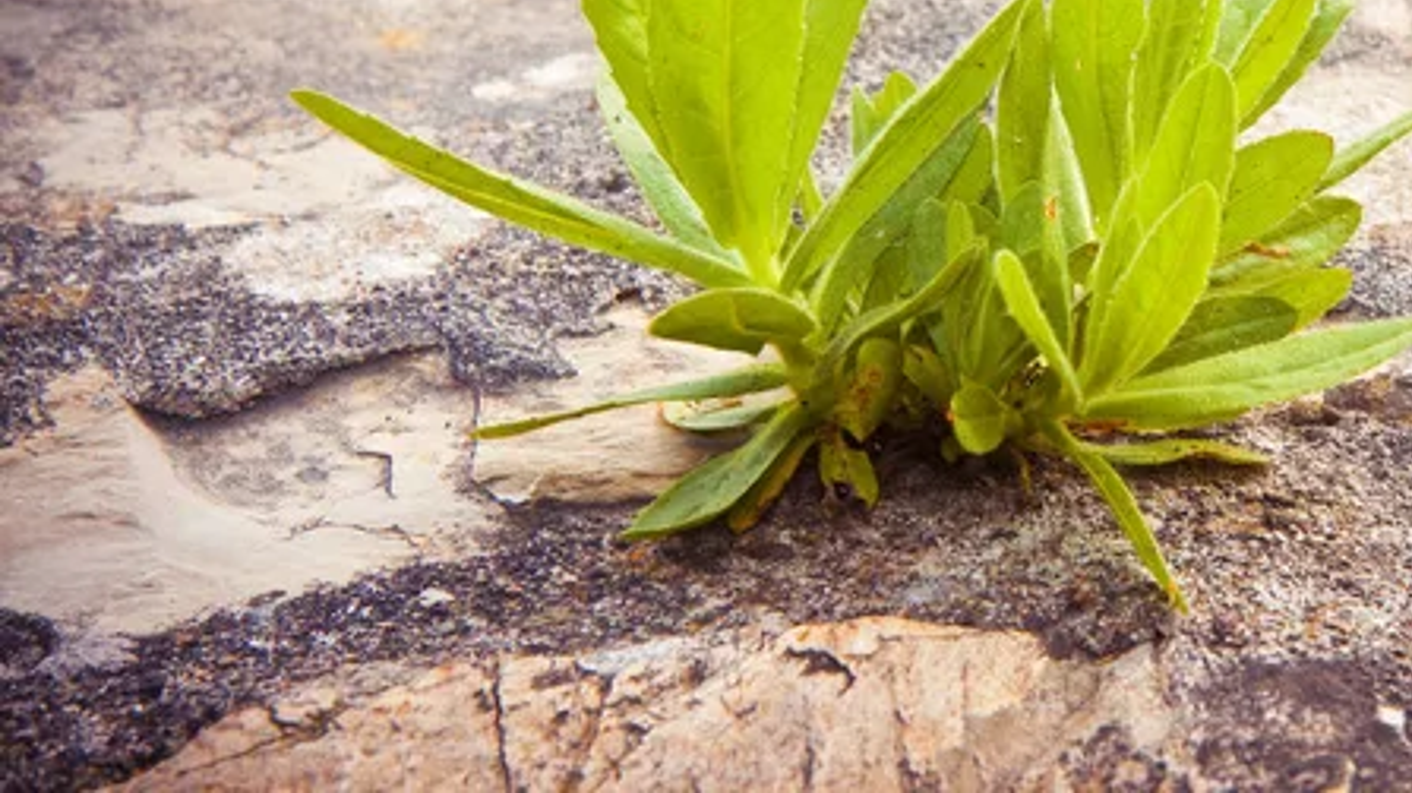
How long do you think the green leaf @ <519, 197> is?
(A) 2 inches
(B) 3 inches
-> (B)
